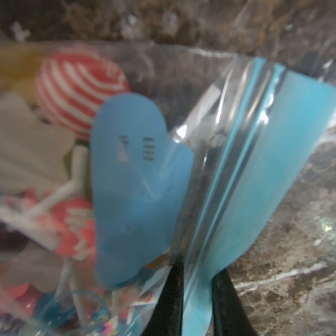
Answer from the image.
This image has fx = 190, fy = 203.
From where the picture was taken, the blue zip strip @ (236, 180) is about 7 cm away.
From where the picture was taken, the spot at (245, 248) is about 8 cm away.
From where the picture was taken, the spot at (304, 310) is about 10 cm away.
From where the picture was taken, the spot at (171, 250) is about 9 cm away.
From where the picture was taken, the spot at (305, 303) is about 9 cm away.
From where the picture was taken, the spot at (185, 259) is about 9 cm away.
